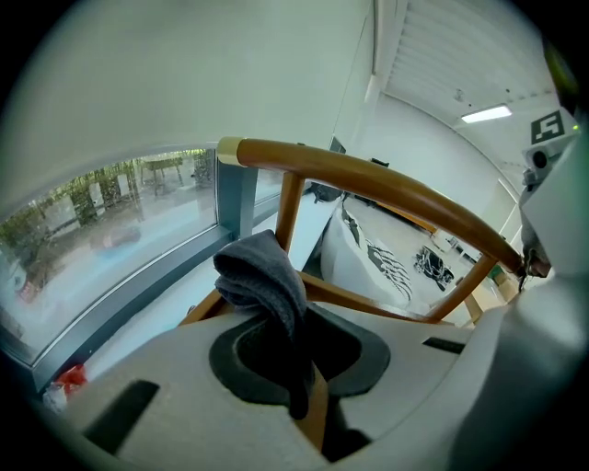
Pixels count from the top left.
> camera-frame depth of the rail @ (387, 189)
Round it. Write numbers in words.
nine centimetres
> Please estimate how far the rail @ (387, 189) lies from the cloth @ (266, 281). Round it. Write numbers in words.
eleven centimetres
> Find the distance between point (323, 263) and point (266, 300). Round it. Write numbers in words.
eighty-seven centimetres
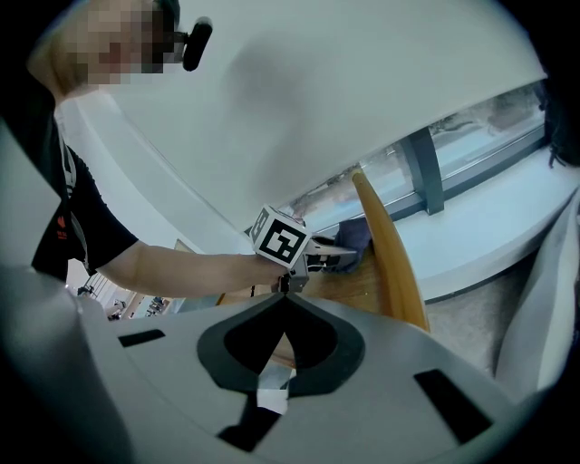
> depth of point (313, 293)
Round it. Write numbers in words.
thirty centimetres
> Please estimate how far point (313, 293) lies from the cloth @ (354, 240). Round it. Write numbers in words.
fifteen centimetres
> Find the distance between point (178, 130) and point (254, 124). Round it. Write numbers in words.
forty centimetres
